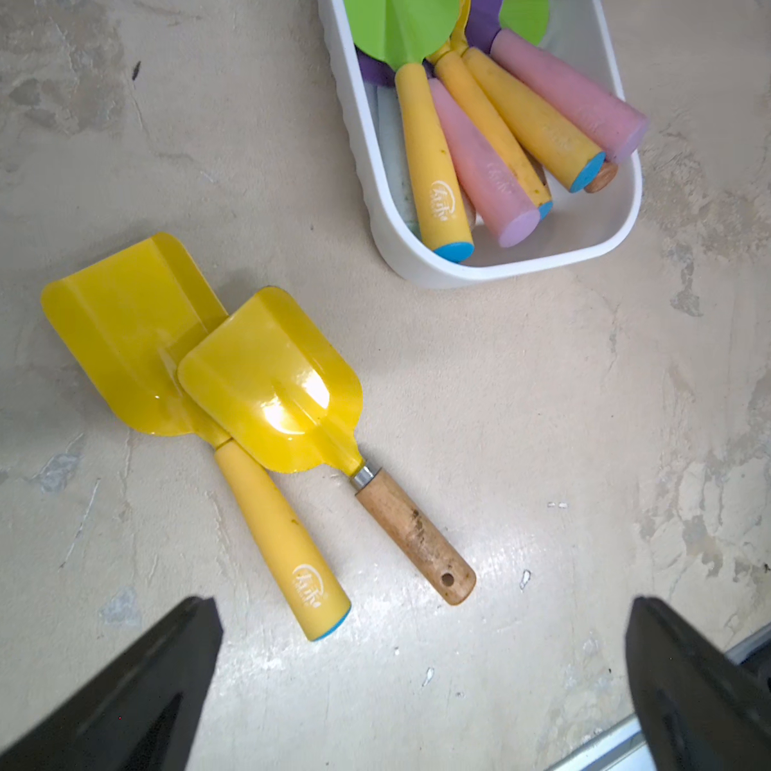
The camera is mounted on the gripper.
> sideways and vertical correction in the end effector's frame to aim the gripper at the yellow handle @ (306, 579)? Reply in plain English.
In the tool frame, pointing the fingers straight at the yellow handle @ (306, 579) calls for a shift of 2.3 in left and 3.5 in down.
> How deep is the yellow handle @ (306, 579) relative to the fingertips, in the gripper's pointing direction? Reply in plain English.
Measured along the approach axis, the fingertips are short of the yellow handle @ (306, 579) by 3.2 in.
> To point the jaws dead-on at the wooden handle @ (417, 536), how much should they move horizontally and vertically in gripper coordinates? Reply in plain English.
To center the wooden handle @ (417, 536) on the tool axis, the gripper moves 0.2 in left and 3.6 in down.
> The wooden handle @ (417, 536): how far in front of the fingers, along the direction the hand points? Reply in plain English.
Moving straight along its axis, the tool tip reaches the level of the wooden handle @ (417, 536) after 4.3 in.
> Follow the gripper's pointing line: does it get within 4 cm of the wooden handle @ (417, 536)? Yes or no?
No.
